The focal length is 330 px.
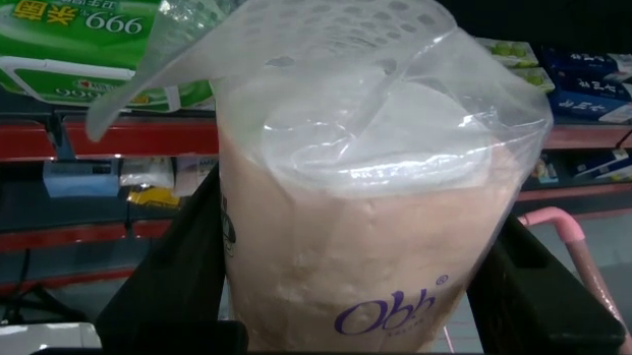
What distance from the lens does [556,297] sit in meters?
0.073

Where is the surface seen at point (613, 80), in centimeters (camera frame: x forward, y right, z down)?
(51.6, 44.7, -14.6)

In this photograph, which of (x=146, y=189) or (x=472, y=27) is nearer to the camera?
(x=472, y=27)

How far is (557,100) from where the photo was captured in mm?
484

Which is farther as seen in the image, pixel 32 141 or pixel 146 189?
pixel 146 189

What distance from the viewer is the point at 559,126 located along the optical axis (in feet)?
1.711

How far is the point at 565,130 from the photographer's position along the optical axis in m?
0.535

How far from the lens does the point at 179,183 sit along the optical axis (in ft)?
2.258

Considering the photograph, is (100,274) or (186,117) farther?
(100,274)

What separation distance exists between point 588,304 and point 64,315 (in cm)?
118.6

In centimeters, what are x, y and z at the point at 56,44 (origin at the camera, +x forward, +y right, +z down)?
(22.9, -17.9, -9.2)

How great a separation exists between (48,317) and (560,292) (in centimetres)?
119.4

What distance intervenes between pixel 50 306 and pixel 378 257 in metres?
1.158

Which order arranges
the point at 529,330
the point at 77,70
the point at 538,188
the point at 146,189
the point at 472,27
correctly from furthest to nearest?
1. the point at 538,188
2. the point at 146,189
3. the point at 472,27
4. the point at 77,70
5. the point at 529,330

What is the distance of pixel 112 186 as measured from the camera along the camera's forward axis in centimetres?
65.7

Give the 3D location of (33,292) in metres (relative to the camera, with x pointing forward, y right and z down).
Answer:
(0.891, -0.760, 0.309)

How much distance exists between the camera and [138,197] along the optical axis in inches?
26.87

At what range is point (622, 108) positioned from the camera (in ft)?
1.737

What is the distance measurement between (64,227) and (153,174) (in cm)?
18.4

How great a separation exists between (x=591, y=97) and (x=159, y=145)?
0.583 metres

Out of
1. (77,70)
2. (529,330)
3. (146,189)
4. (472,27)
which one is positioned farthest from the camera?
(146,189)

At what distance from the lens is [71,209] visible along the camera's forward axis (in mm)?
639

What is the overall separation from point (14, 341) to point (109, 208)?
0.536m
